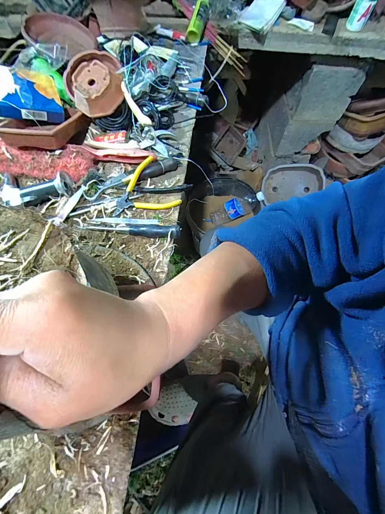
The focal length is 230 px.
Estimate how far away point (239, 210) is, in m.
0.881
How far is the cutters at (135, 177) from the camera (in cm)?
42.3
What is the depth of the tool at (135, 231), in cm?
39.2
